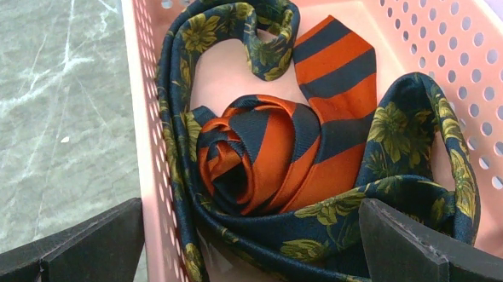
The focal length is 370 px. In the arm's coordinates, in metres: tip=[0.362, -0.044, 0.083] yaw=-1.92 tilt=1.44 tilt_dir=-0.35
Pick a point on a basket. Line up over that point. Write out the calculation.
Basket: at (405, 1)
Where the gripper would land: (254, 242)
Error right in the image ≈ 0.107 m
Error up in the image ≈ 0.180 m
Image right, in the arm's axes = (cos(yaw), sin(yaw)) = (cos(-1.92), sin(-1.92)) = (-0.342, -0.940)
Image up, in the arm's axes = (-sin(yaw), cos(yaw)) = (0.940, -0.342)
Move = error right · image right + error up · image up = 0.107 · (-0.342, -0.940) + 0.180 · (0.940, -0.342) = (0.133, -0.162) m
Target = tip + move = (0.362, -0.044) + (0.133, -0.162) = (0.495, -0.206) m
Length of the move = √(0.133² + (-0.162)²) = 0.210 m
Already lined up (within 0.02 m)? 0.210 ≥ 0.02, so no
